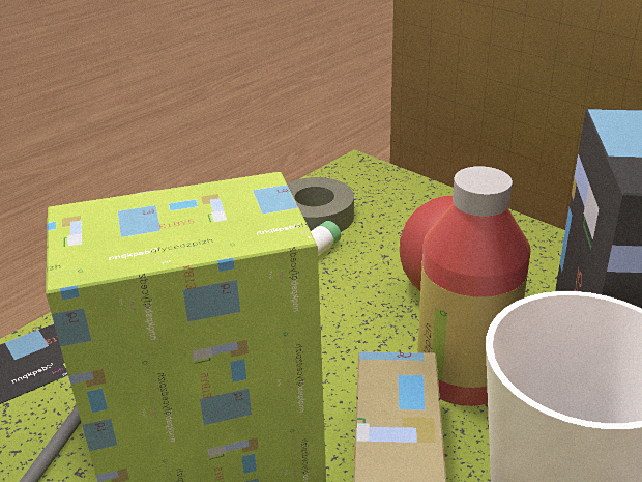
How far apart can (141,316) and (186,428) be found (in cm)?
6.3

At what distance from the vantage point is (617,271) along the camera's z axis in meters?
0.36

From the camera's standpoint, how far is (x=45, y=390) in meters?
0.48

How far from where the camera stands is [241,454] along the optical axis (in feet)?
1.14

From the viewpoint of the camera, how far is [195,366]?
314 millimetres

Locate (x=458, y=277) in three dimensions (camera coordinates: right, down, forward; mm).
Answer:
(72, 19, 412)

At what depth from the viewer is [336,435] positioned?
44.3 centimetres

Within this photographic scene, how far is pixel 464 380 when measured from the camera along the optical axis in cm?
44.8

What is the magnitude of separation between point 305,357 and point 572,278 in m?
0.18

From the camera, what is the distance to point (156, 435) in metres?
0.33

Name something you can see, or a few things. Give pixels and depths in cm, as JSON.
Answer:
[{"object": "cup", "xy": [586, 378], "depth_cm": 37.8}, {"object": "bottle", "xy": [470, 280], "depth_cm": 41.0}, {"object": "card", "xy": [9, 369], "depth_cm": 49.7}]

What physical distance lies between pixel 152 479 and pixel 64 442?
0.12 meters

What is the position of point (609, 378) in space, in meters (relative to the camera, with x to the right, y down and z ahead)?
(0.137, 0.066, 0.371)

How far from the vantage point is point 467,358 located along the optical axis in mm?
438
